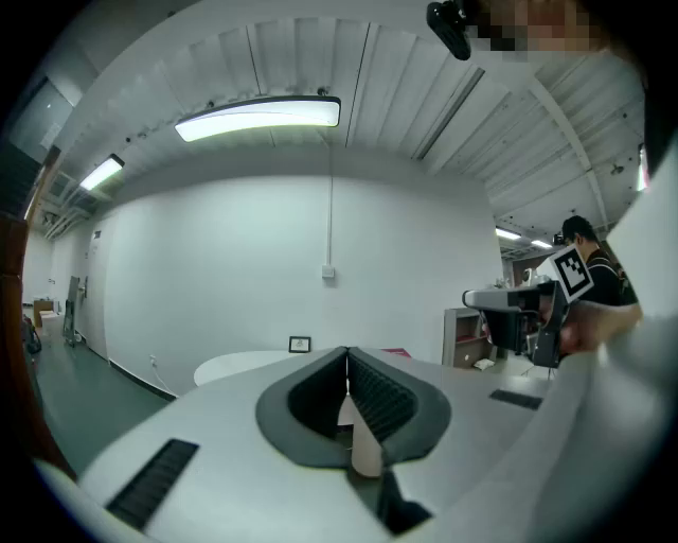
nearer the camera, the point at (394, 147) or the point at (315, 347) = the point at (315, 347)
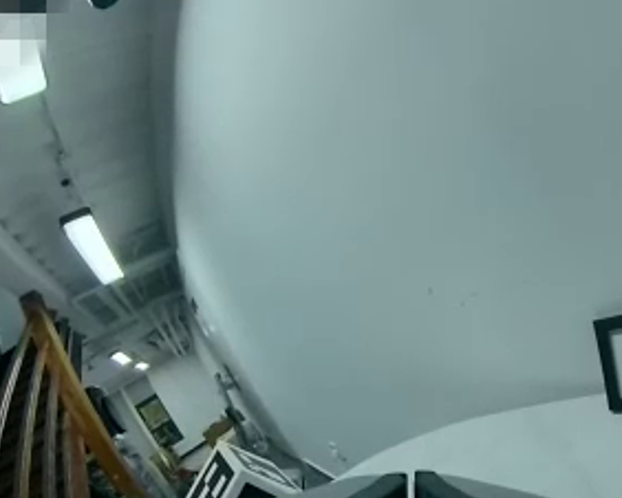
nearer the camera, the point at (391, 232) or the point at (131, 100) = the point at (391, 232)
